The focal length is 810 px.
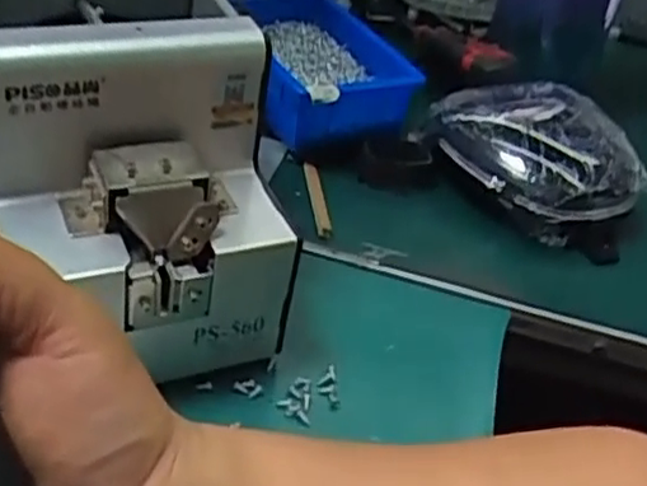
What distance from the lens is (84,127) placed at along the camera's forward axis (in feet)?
1.08

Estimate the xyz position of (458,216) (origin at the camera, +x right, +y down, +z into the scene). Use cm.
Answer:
(8.3, -1.6, 50.2)

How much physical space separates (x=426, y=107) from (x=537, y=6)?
6.95 inches

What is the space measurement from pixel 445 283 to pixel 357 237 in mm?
58

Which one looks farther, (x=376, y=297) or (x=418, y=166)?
(x=418, y=166)

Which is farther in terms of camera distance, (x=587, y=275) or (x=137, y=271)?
(x=587, y=275)

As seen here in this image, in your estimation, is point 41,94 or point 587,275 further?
point 587,275

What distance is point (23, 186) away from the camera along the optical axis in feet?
1.09

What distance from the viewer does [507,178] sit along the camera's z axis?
0.51 meters

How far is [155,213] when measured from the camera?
13.04 inches

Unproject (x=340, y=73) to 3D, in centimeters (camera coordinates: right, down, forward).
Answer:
(1.2, -12.3, 58.9)

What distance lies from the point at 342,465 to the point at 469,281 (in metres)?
0.24

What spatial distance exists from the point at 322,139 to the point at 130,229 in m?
0.23

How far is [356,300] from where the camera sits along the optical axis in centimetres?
47.9

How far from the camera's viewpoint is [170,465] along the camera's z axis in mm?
224

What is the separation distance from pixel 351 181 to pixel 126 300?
9.15 inches

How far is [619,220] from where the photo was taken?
521 millimetres

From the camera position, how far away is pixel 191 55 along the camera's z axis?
34.1cm

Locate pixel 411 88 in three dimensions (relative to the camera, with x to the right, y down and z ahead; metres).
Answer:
(0.058, -0.102, 0.538)

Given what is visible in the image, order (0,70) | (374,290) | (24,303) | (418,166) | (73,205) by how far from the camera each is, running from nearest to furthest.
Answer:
1. (24,303)
2. (0,70)
3. (73,205)
4. (374,290)
5. (418,166)

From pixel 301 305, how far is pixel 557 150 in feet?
0.64

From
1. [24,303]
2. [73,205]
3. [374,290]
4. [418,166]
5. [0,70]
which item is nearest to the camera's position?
[24,303]

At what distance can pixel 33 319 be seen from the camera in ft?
0.68
